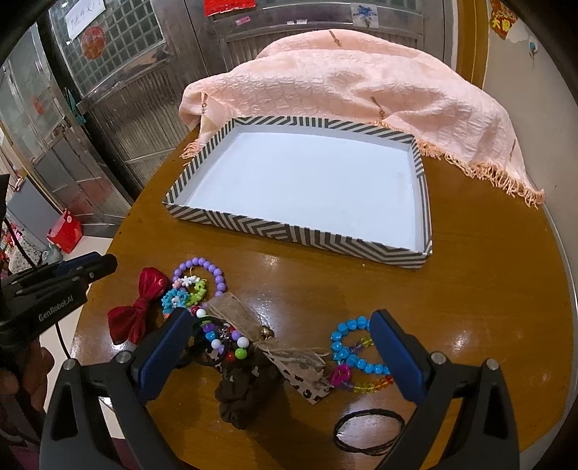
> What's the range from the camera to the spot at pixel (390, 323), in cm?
Approximately 9cm.
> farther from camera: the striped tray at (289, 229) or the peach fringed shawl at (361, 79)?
The peach fringed shawl is farther.
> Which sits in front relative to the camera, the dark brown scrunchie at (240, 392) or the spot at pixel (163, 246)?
The dark brown scrunchie at (240, 392) is nearer the lens.
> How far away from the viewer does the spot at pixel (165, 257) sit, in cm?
Its depth is about 27cm.
